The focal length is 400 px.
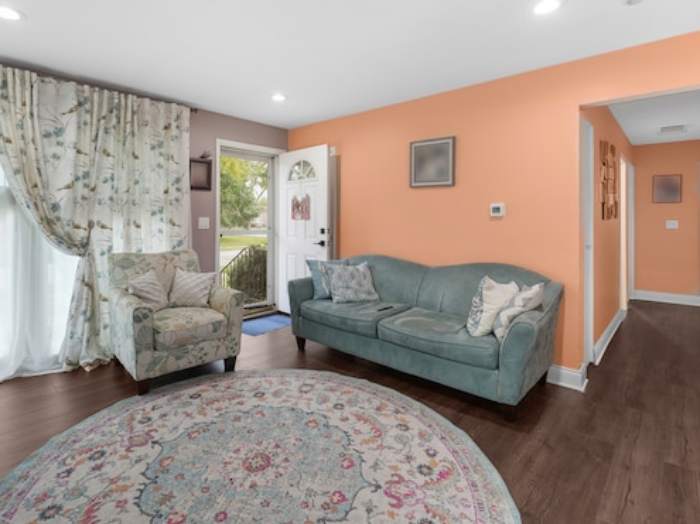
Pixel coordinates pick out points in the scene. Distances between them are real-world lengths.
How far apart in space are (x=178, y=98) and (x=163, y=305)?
81.4 inches

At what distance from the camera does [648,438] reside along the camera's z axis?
244cm

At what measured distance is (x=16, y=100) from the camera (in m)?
2.81

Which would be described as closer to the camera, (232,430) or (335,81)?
(232,430)

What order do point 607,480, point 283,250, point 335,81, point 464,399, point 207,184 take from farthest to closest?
point 283,250 → point 207,184 → point 335,81 → point 464,399 → point 607,480

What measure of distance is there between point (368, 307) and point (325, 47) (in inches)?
82.7

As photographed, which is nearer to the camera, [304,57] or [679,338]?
[304,57]

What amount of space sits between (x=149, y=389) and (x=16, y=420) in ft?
2.54

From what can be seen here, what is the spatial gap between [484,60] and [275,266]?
3414 mm

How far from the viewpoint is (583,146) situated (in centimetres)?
324

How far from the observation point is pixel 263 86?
3533 mm

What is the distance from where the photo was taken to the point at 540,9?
2314 mm

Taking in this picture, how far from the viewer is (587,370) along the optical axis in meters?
3.49

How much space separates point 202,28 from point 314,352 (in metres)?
2.78

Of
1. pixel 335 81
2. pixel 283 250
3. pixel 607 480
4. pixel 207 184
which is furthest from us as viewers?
pixel 283 250

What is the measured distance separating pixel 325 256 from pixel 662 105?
12.0 ft

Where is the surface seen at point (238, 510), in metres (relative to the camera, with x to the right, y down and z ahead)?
(-0.48, 1.06, 1.69)

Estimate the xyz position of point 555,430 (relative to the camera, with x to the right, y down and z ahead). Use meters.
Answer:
(1.22, 1.01, 2.51)

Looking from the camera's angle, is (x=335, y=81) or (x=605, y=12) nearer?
(x=605, y=12)

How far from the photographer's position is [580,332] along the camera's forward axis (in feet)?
10.4

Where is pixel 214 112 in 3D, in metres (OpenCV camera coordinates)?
(-1.52, -1.67, 4.28)

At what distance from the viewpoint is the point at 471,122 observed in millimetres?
3595

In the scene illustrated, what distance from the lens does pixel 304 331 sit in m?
3.78
